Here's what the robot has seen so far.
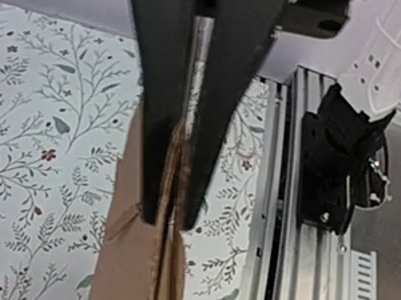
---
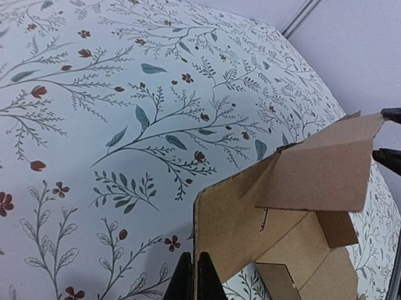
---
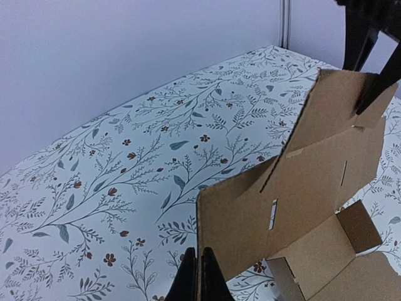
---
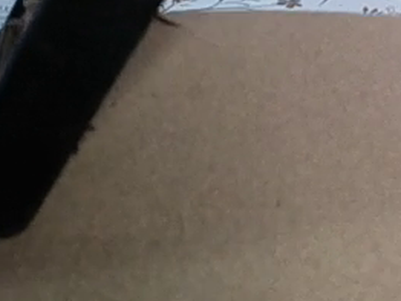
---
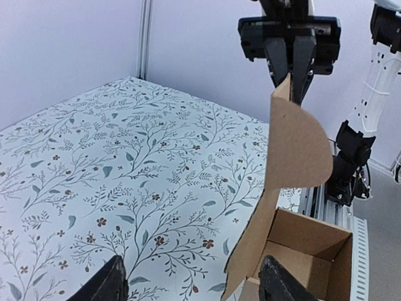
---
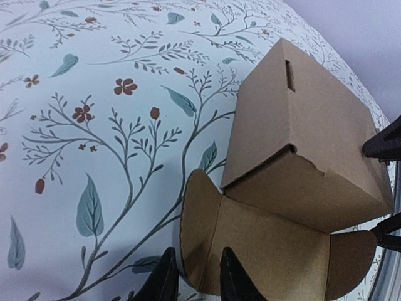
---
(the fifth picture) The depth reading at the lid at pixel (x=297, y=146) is 11.6 cm.
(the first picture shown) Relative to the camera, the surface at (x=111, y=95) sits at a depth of 61.7 cm.
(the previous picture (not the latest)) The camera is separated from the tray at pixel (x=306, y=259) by 26.6 cm.
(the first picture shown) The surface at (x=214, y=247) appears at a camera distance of 50.8 cm.
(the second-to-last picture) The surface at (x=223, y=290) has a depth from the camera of 27.3 cm.
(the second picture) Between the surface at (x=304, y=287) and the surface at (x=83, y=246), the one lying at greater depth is the surface at (x=304, y=287).
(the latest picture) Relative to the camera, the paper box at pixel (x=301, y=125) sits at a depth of 8.9 cm.
